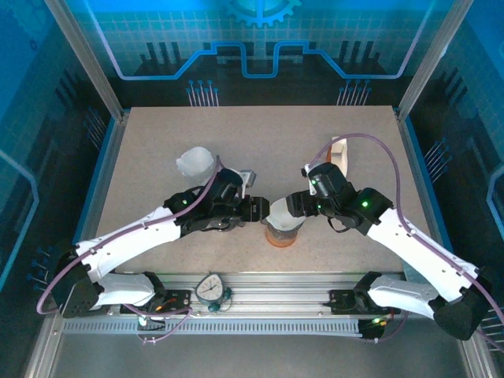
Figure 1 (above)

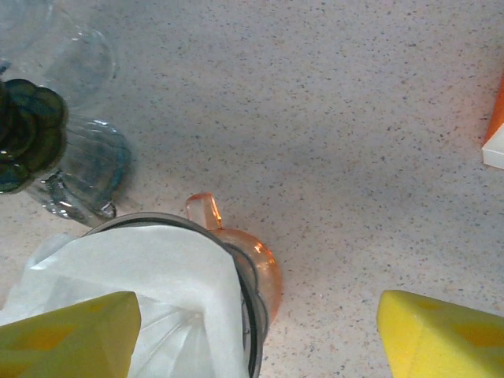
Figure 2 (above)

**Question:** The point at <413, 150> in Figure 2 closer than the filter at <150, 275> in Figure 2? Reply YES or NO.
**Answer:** NO.

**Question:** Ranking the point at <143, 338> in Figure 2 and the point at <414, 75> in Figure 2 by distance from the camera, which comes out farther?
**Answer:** The point at <414, 75> in Figure 2.

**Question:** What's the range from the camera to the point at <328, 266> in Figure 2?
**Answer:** Approximately 281 mm.

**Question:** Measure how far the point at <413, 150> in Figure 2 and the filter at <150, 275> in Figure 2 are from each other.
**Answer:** Approximately 266 mm.

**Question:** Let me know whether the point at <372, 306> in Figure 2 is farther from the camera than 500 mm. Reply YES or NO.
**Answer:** NO.

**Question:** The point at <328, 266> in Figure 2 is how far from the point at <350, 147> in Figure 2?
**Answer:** Approximately 117 mm.

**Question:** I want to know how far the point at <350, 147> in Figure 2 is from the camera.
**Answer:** Approximately 303 mm.

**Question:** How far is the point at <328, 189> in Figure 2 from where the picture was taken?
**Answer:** Approximately 297 mm.

